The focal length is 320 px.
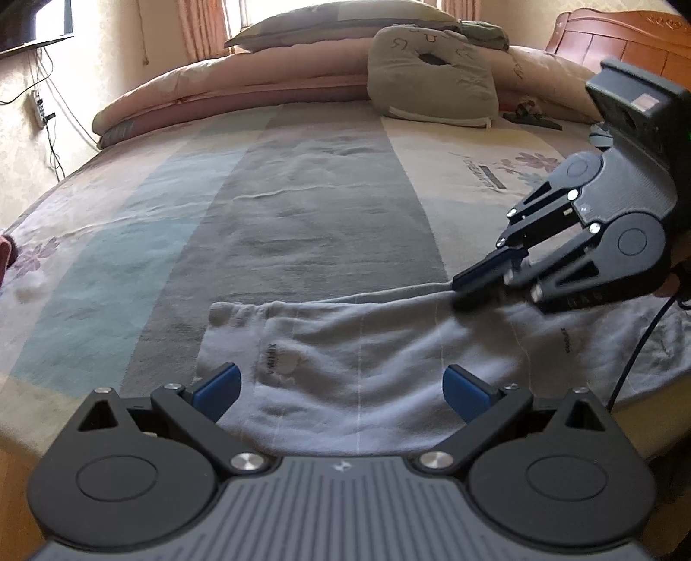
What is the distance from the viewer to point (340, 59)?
68.0cm

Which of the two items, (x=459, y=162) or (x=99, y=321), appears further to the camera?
(x=459, y=162)

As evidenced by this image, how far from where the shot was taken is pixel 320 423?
0.158 metres

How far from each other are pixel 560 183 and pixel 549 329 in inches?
4.02

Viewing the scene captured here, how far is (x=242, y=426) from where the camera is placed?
155mm

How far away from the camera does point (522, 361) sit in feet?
0.569

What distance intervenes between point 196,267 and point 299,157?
0.827 feet

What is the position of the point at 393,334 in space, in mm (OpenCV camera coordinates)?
(31, 26, 197)

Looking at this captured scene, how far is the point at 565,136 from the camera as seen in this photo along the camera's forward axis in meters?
0.580

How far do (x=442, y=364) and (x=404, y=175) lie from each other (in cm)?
26.6

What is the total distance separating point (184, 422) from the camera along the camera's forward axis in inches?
2.77

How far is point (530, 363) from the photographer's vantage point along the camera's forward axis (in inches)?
6.77

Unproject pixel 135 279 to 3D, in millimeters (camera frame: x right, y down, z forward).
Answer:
(-194, -11, 258)

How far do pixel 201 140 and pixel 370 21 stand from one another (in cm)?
58.2

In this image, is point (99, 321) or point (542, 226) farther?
point (99, 321)

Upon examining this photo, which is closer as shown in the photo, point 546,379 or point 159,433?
point 159,433

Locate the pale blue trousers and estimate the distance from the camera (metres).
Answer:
[367,367], 0.181 metres

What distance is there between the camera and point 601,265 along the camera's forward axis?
121mm
